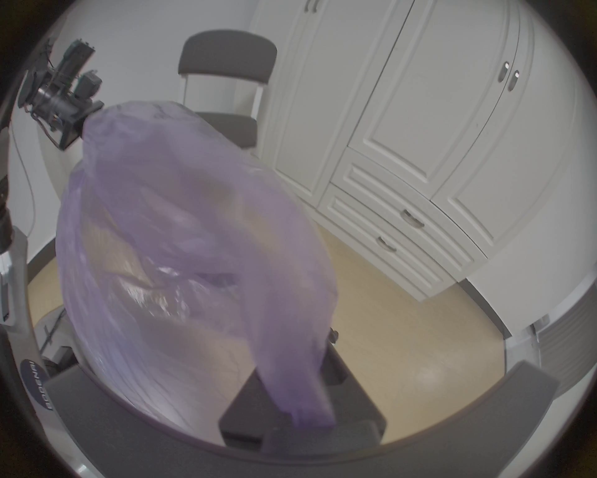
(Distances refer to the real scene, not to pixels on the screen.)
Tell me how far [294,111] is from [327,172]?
0.338m

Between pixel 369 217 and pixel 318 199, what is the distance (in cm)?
27.7

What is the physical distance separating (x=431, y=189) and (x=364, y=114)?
382 mm

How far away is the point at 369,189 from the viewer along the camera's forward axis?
2.093 ft

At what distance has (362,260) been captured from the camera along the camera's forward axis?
0.840 metres

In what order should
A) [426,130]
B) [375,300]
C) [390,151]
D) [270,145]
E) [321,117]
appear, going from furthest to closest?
1. [270,145]
2. [375,300]
3. [321,117]
4. [390,151]
5. [426,130]

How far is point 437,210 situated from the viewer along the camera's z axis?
50.5 centimetres

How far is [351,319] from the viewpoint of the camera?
1.971ft

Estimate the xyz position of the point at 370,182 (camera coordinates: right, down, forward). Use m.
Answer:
(0.303, -0.240, 0.619)

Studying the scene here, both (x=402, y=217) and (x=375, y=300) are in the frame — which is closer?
(x=402, y=217)

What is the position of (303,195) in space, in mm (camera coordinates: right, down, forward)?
(29, -241, 871)

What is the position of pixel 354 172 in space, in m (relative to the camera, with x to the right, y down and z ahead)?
(0.239, -0.290, 0.642)

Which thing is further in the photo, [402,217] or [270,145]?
[270,145]

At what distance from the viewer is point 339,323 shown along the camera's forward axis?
57.4 centimetres

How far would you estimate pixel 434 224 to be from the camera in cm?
53.5

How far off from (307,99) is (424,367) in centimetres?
134.4

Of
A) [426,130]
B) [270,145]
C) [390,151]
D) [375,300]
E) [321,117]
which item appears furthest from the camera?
[270,145]

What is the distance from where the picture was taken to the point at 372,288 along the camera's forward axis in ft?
2.400

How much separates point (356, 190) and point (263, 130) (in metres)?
0.612

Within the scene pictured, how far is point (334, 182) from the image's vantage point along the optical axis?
0.721 meters

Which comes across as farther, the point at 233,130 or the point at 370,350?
the point at 370,350

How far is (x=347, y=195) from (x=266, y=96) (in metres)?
0.670

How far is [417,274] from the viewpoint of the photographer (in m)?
0.684
